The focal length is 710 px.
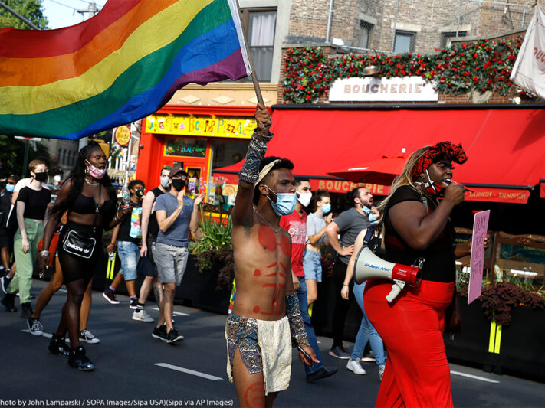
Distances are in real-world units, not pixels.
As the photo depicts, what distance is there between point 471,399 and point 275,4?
16405mm

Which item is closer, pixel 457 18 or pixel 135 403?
pixel 135 403

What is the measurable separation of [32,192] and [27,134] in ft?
14.5

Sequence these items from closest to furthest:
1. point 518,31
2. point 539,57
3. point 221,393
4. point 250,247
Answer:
point 250,247
point 221,393
point 539,57
point 518,31

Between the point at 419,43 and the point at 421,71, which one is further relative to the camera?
the point at 419,43

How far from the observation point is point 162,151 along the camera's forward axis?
23.5 meters

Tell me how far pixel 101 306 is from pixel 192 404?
5719 millimetres

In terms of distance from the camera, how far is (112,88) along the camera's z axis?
547 cm

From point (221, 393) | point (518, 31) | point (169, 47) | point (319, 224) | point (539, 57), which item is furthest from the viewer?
point (518, 31)

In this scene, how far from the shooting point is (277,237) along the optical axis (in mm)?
4340

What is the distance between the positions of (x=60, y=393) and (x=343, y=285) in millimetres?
3709

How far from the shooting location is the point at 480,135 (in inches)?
635

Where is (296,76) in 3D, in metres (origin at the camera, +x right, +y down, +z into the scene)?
(0.66, -3.53, 19.70)

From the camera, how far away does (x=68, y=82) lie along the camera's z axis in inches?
224

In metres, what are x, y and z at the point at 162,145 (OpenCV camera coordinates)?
(-3.61, -1.92, 23.53)

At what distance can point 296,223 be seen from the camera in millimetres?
7839

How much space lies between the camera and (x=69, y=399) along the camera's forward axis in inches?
232

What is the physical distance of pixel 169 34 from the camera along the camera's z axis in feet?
16.9

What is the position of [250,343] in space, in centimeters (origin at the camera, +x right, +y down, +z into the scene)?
(-13, 79, 404)

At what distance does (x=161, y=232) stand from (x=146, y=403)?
3.34 meters

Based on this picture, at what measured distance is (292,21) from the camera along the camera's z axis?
20905 mm

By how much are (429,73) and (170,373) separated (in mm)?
12530

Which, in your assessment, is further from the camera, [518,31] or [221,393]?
[518,31]
